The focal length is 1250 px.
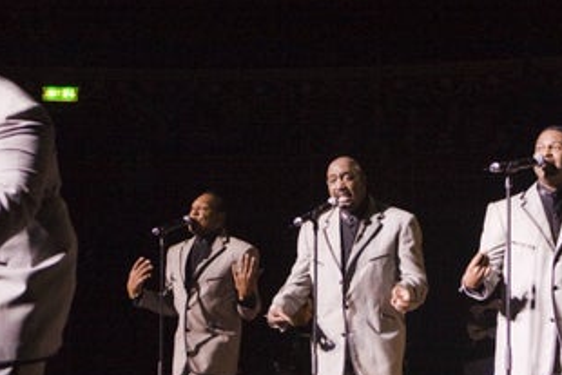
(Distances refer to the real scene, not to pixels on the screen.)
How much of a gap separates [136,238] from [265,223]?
4.81 ft

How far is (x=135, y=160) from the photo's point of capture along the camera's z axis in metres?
14.5

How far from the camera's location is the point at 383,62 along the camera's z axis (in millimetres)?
14572

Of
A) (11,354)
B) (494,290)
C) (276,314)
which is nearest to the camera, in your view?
(11,354)

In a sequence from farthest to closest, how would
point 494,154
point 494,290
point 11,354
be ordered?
point 494,154, point 494,290, point 11,354

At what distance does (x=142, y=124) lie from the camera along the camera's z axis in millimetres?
14662

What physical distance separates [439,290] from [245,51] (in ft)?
12.1

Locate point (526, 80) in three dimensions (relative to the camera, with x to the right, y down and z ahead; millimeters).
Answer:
(2682, -1168, 13663)

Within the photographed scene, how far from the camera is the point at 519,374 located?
195 inches

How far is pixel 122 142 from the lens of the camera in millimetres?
14604

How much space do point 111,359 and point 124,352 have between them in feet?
0.55

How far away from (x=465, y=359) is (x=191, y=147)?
4.04 metres

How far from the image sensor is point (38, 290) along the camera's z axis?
11.2 ft

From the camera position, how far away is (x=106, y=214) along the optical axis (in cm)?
1433

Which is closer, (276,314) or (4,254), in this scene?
(4,254)

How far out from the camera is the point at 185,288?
725cm

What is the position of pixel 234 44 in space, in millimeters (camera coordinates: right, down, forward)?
(-538, -1679, 14981)

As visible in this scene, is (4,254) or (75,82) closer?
(4,254)

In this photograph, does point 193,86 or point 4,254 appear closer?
point 4,254

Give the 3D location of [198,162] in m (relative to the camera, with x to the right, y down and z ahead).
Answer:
(-0.94, -0.29, 14.48)

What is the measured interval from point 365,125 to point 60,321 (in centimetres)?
1096

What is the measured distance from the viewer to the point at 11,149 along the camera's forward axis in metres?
3.39

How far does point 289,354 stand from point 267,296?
2.61 metres
